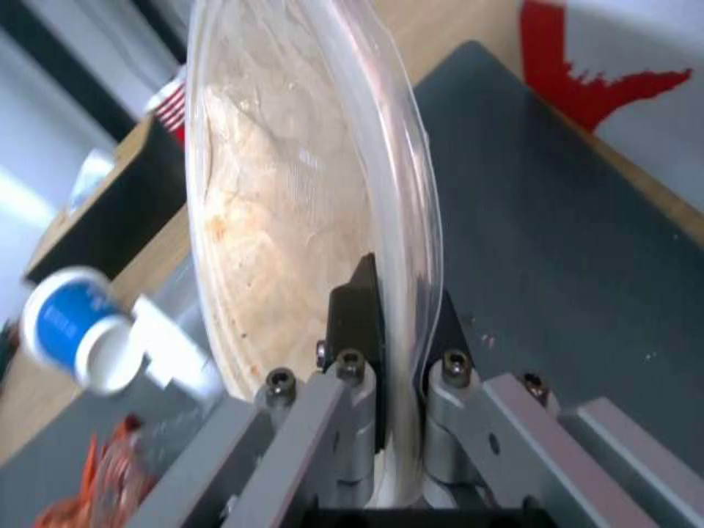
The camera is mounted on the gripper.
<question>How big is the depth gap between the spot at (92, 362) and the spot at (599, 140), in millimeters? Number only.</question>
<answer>125</answer>
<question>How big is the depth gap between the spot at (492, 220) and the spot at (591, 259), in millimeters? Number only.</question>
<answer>43</answer>
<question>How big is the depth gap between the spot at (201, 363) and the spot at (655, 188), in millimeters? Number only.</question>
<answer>48</answer>
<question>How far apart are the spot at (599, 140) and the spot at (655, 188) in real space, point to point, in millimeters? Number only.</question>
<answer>42</answer>
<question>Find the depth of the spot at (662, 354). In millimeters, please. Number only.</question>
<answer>171</answer>
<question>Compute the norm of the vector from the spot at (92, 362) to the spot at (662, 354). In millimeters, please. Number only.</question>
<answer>454</answer>
